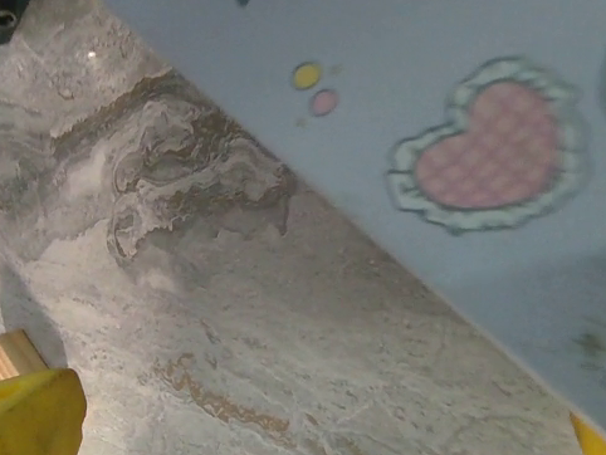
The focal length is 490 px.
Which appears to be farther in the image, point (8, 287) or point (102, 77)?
point (8, 287)

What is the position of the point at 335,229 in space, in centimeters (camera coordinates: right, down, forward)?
(1.0, 0.0, 15.0)

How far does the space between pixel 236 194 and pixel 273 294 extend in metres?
0.04

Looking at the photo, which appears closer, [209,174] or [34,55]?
[209,174]

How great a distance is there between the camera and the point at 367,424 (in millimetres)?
151

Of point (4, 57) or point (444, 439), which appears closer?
point (444, 439)

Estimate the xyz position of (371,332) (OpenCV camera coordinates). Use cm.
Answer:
(2.0, 3.1, 14.7)

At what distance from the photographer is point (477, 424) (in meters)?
0.13

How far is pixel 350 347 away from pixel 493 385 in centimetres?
4.2

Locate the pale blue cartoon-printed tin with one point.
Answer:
[474,94]

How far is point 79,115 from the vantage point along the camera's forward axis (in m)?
0.22

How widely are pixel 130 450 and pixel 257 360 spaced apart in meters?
0.10

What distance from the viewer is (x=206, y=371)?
190 millimetres

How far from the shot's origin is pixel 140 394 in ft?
0.71

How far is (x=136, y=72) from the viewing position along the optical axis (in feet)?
0.63

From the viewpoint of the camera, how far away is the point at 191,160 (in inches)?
7.15

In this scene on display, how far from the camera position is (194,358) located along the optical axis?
193 millimetres

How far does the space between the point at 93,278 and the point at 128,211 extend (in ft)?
0.14
